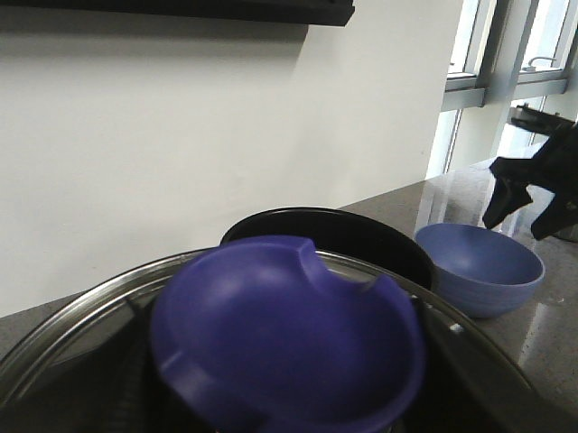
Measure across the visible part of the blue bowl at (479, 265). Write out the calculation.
True size ≈ 14.5 cm
Edge pixels: (422, 228), (525, 301)
Size in the image = sqrt((525 - 422)^2 + (301 - 228)^2) = 126 px
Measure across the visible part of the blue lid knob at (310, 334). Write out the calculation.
True size ≈ 5.7 cm
Edge pixels: (150, 334), (422, 334)
Size in the image = 422 - 150 = 272 px
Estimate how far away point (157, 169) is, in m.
0.509
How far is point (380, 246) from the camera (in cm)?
43.2
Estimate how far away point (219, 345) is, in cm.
10.1
